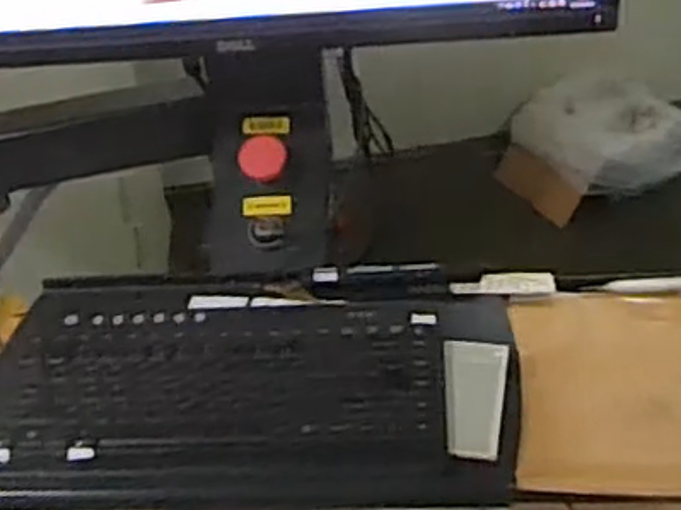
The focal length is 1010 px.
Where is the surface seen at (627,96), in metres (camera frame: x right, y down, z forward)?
(0.622, -0.342, 2.228)

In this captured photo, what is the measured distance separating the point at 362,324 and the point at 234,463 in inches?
5.69

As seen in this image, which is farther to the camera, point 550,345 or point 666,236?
point 666,236

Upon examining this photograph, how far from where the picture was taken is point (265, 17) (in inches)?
29.80

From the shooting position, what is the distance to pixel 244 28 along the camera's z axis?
763mm

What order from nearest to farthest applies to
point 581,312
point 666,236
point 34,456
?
point 34,456 → point 581,312 → point 666,236

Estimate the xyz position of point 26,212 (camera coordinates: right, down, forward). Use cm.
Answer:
(-31.6, -4.2, 102.1)

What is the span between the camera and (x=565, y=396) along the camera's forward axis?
2.310ft

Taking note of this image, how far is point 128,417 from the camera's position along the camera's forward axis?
69.5 centimetres

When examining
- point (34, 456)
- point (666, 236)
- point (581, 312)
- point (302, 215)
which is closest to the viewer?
point (34, 456)

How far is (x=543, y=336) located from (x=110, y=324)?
0.33 meters

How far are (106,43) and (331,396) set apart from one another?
0.32 metres

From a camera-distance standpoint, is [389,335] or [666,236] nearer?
[389,335]

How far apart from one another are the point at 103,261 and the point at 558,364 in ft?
3.93

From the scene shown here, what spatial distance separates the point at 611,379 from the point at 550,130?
168.4cm

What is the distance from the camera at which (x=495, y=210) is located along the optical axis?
2500mm

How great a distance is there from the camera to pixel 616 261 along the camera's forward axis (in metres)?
2.35

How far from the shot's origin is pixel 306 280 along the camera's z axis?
80.0 cm

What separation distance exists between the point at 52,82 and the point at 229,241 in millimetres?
243

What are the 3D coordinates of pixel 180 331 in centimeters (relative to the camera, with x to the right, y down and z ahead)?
(-12.0, 5.8, 75.7)

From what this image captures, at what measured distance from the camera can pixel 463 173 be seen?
251.3 cm

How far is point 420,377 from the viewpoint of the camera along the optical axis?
708 mm

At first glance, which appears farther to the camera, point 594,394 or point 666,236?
point 666,236
